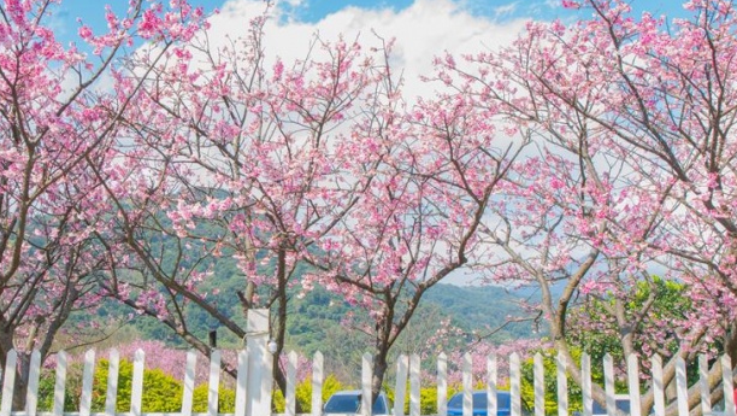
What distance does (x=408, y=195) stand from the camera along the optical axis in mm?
6870

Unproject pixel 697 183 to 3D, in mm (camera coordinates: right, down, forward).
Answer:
(2202, -156, 5439)

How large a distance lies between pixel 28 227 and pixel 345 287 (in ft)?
10.3

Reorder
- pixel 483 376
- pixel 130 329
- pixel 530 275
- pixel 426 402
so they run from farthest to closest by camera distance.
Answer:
pixel 130 329, pixel 483 376, pixel 426 402, pixel 530 275

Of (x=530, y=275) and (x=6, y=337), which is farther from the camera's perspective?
(x=530, y=275)

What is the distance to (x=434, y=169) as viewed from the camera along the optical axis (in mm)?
6918

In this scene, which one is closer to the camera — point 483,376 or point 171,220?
point 171,220

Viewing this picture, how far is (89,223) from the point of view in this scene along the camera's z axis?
651 cm

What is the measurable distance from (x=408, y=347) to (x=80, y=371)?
30.5 ft

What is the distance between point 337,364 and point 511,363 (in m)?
23.7

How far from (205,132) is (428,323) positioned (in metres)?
18.7

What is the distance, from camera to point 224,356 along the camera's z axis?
19.9 ft

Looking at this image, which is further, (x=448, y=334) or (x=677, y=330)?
(x=448, y=334)

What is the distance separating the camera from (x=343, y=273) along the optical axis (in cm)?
661

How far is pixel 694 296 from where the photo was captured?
799 cm

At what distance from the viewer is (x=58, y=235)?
6.54 meters

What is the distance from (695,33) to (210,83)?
3.76m

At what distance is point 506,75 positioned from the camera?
7.36 metres

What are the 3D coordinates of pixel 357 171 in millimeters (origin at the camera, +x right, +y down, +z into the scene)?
(-102, -301, 6573)

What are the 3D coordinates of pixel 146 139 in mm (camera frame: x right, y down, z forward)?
(-1832, -566, 6326)

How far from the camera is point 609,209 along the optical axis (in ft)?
20.8

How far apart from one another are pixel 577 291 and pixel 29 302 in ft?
17.4

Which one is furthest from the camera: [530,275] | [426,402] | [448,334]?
[426,402]
